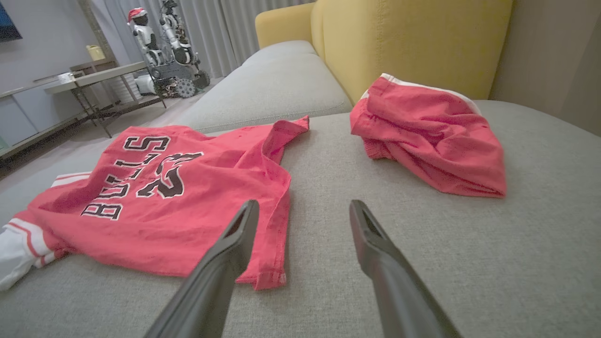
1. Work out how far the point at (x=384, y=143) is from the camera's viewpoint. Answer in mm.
It's 260 mm away.
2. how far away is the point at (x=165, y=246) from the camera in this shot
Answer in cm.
Somewhere near 20.8 cm.
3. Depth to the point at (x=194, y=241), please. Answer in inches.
Roughly 8.3 in.
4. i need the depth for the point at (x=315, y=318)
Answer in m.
I'd say 0.158 m.
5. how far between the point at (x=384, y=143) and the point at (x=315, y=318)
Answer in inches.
approx 7.6 in
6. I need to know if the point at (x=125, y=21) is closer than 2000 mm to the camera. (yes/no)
no
